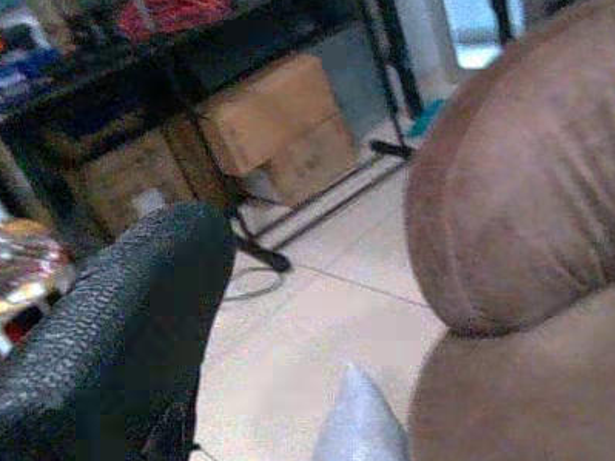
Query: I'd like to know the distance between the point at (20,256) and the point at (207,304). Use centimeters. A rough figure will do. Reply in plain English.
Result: Looks like 171 cm.
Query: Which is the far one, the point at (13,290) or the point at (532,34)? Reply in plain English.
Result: The point at (13,290), by depth.
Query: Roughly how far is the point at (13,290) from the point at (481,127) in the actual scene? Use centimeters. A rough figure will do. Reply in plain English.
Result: About 134 cm apart.
